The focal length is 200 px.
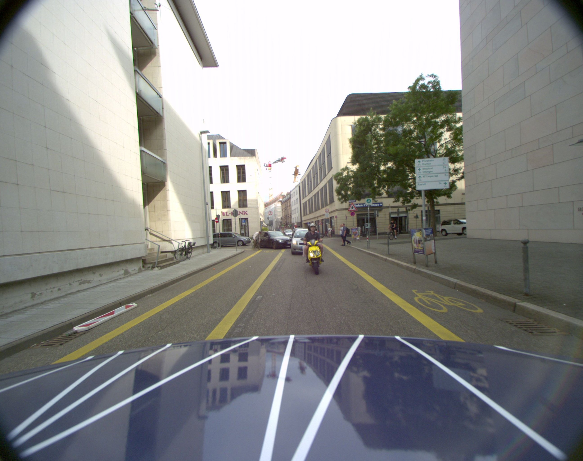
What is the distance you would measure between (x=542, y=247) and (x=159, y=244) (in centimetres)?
1724

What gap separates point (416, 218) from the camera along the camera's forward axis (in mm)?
30929

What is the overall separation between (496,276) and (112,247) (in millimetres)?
11359

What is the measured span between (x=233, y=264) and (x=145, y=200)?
17.4 ft

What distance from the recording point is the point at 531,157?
9518 mm

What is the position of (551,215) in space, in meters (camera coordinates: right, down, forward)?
(11.26, -0.74, 8.92)

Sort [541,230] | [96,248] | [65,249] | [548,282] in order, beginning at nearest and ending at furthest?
[548,282] < [65,249] < [96,248] < [541,230]

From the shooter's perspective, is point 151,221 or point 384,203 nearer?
point 151,221

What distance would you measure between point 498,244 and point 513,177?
3459 millimetres

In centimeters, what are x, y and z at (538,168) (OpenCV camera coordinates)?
(1117, -291, 932)

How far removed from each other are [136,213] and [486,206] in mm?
17843

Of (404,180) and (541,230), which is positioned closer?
(541,230)

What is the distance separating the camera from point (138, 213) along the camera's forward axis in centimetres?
804

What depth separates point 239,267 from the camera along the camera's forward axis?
981 cm

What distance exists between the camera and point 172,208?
1050 centimetres

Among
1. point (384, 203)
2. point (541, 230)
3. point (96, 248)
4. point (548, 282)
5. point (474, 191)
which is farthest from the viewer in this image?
point (384, 203)

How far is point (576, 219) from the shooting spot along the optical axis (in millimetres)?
8102

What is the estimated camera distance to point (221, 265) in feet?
35.3

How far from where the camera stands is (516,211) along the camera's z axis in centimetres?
1032

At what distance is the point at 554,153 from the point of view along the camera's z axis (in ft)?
28.4

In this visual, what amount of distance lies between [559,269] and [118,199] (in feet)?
44.4

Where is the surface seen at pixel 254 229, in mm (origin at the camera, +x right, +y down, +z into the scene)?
(-5617, -541, 29911)

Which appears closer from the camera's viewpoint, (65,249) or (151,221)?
(65,249)
